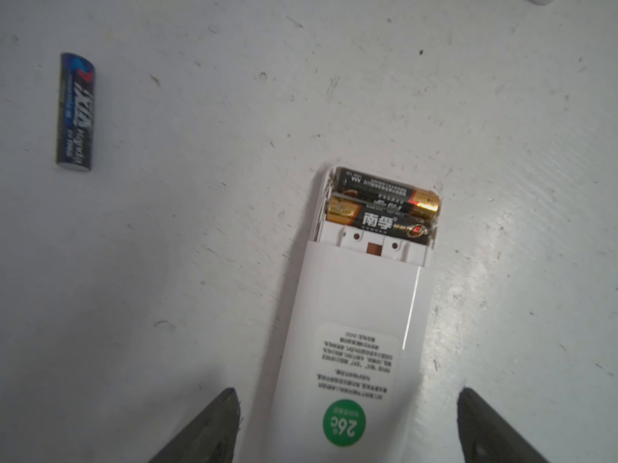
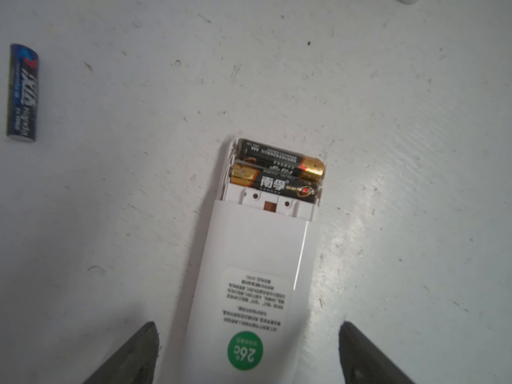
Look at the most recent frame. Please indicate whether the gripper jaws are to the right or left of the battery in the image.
right
